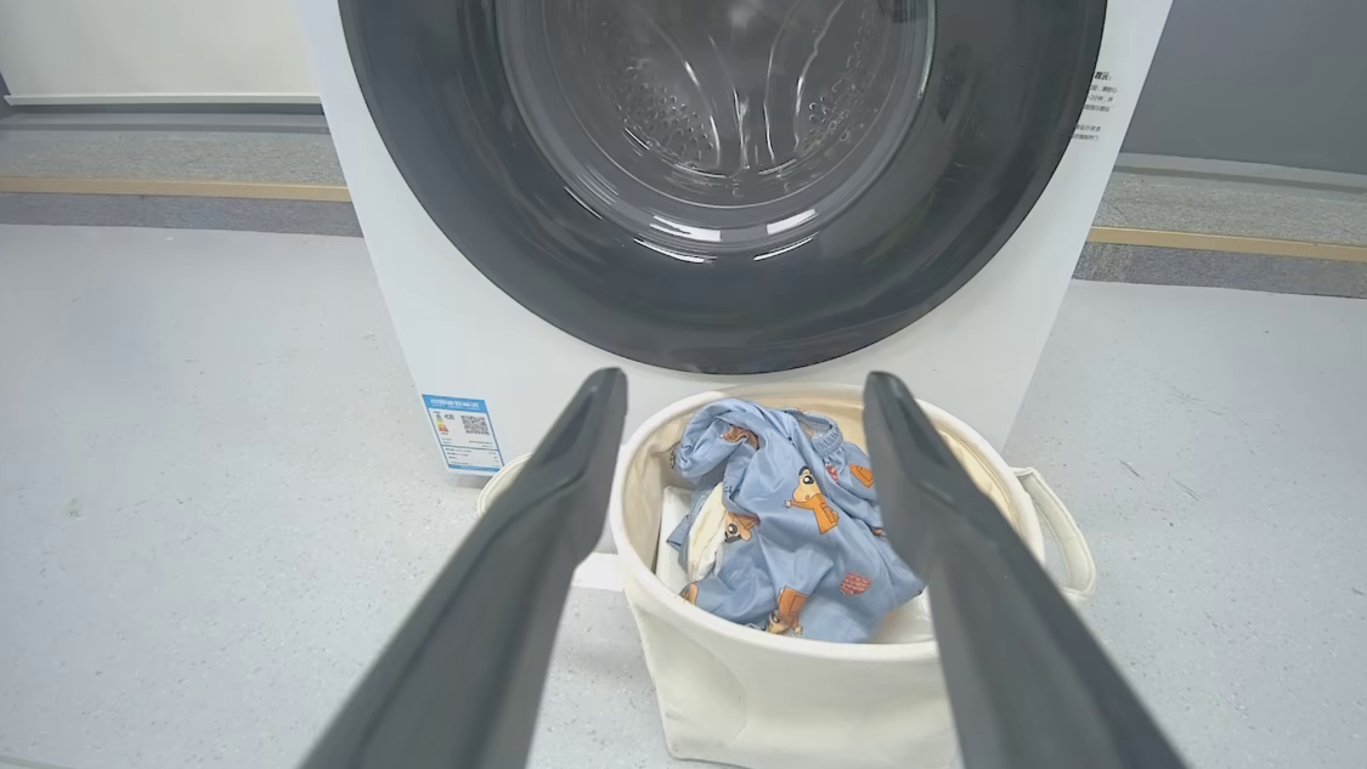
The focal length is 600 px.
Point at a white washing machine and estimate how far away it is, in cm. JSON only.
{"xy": [732, 122], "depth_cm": 47.7}
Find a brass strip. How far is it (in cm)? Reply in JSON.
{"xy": [1260, 247], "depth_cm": 116.0}
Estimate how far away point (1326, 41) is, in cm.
123.2
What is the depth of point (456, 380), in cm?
61.1
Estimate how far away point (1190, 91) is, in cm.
131.2
